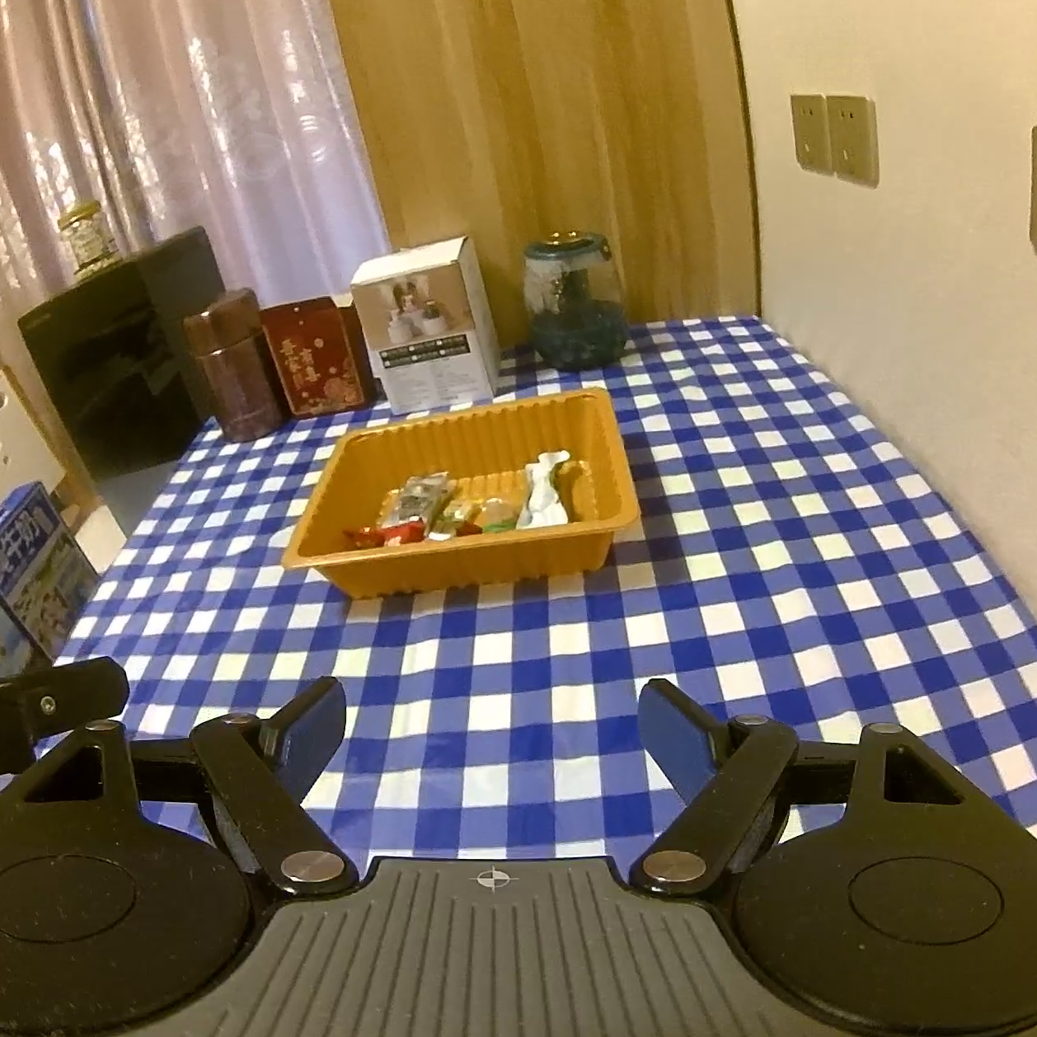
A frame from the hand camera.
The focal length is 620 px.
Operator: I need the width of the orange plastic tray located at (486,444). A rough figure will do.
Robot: Looks like 28 centimeters.
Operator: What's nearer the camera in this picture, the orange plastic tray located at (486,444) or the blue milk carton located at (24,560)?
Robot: The orange plastic tray is closer to the camera.
